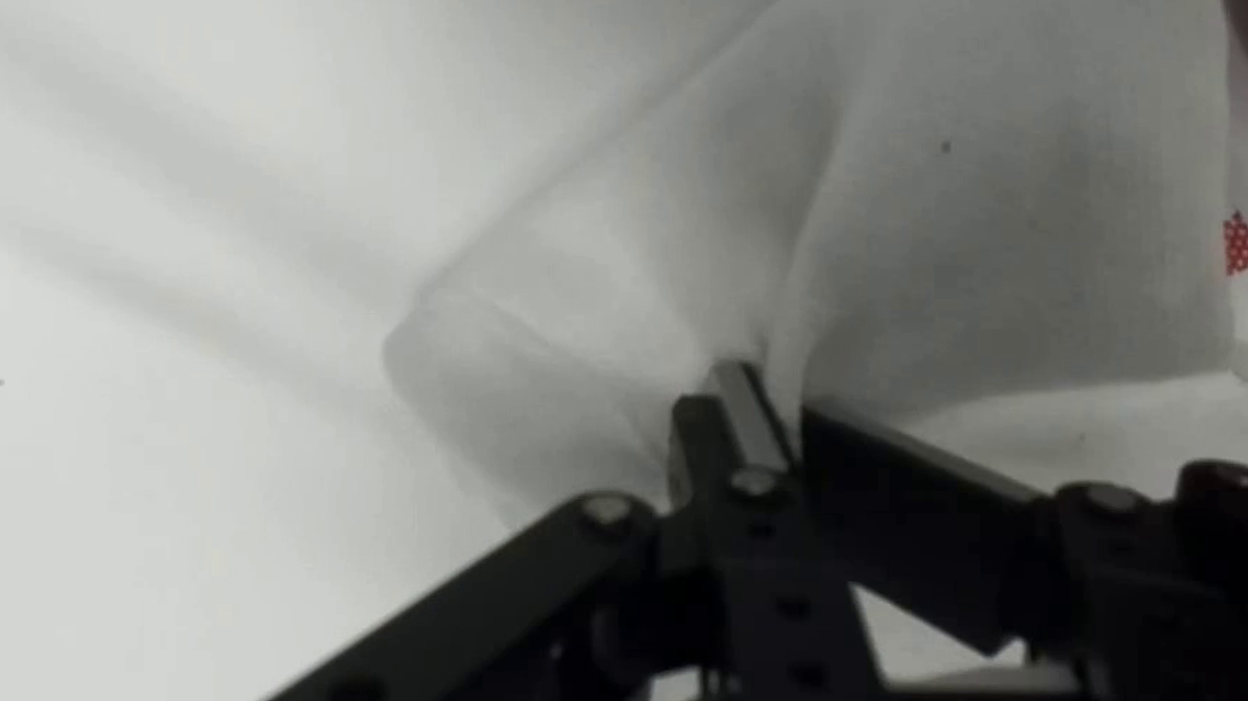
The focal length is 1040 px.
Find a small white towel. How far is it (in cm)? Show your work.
Pixel: (908, 213)
Opposite edges: (480, 466), (1230, 181)
Apparent span = √((1230 - 480)² + (466 - 181)²) = 802 px
True span ≈ 13.0 cm
Distance from the camera = focal length × true span / apparent span = 1040 × 13.0 / 802 = 16.9 cm
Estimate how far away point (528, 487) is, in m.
0.18
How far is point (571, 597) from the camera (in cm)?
10.5
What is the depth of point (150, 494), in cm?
21.0
